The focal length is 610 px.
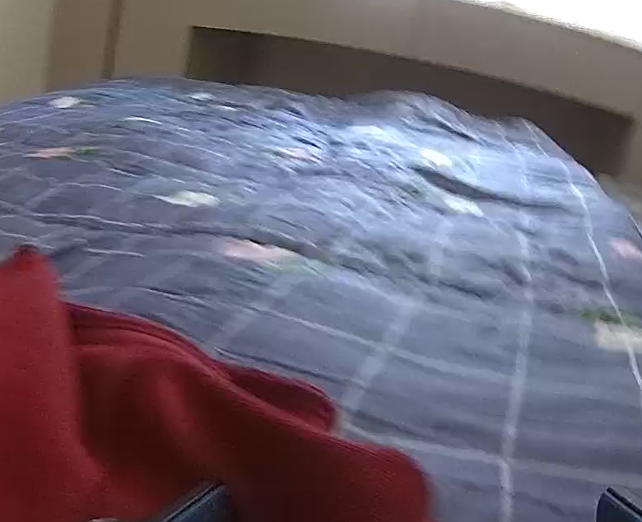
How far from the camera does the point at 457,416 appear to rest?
0.829 ft

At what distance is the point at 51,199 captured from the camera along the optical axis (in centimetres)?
48.2

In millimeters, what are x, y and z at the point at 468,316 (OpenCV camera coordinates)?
(86, 32, 352)

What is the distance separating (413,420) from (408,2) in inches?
63.67

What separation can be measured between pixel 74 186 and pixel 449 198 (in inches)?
14.24

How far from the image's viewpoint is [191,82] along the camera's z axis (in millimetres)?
1286

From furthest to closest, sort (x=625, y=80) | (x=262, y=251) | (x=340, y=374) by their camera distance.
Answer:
(x=625, y=80)
(x=262, y=251)
(x=340, y=374)

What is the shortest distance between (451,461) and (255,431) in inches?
3.83

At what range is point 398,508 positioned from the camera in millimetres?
139

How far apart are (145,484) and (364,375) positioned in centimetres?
13.9

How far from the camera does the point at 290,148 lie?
0.78 metres

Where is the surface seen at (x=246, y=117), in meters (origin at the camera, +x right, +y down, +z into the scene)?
(-0.122, -0.229, 0.960)

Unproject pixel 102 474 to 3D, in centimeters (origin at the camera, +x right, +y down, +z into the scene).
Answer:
(-5.9, 5.4, 14.8)

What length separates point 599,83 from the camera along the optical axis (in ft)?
5.15

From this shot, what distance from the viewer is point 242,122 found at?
919 millimetres

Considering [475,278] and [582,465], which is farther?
[475,278]

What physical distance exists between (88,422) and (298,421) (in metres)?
0.06

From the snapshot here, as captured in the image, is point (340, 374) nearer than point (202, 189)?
Yes

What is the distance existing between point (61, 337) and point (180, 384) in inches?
1.77

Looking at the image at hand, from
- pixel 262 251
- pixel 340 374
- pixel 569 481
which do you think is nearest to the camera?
pixel 569 481

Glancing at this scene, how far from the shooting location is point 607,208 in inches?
25.97

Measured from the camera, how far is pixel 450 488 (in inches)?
8.18

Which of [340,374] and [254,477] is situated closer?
[254,477]
